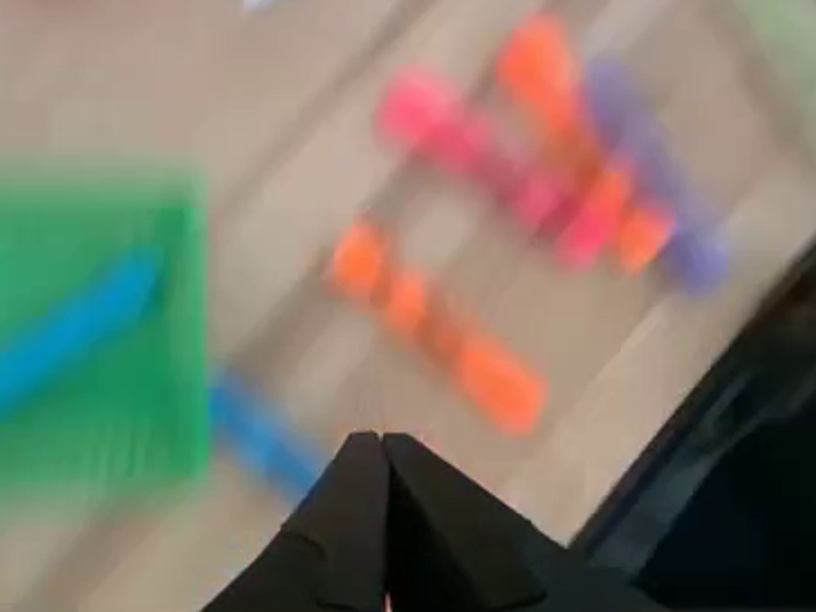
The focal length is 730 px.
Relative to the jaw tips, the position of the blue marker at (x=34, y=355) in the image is higher.
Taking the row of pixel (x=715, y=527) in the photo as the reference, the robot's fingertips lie above it.
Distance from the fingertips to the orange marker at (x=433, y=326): 9.2 inches.
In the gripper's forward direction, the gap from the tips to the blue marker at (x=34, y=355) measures 7.3 inches.
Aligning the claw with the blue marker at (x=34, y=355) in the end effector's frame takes 4.9 inches left and 2.2 inches down.
